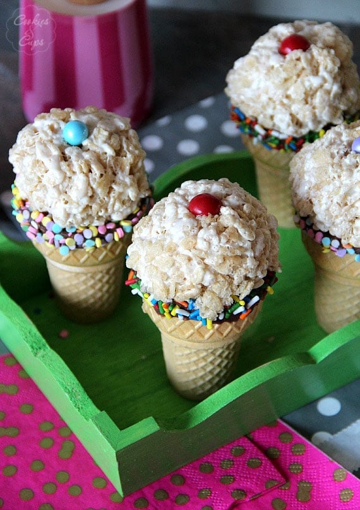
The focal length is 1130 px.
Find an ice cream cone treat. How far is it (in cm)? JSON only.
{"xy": [203, 277], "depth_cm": 55.1}
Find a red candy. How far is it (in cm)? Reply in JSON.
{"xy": [204, 205], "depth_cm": 55.8}
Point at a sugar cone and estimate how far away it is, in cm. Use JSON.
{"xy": [199, 352], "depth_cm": 60.7}
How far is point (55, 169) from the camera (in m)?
0.582
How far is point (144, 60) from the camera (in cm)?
81.2
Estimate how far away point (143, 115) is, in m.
0.854
